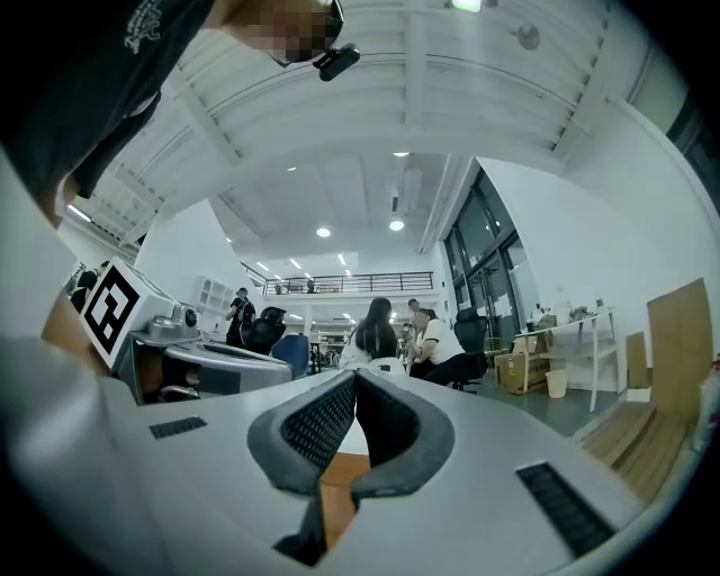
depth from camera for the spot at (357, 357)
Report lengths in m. 1.303 m
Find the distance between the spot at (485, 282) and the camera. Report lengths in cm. 353.0 cm
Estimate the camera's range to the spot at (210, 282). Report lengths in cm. 291.9 cm
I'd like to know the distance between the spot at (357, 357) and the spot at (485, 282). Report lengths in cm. 381.3 cm
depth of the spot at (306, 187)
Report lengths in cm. 471.3 cm
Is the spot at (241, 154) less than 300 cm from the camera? yep
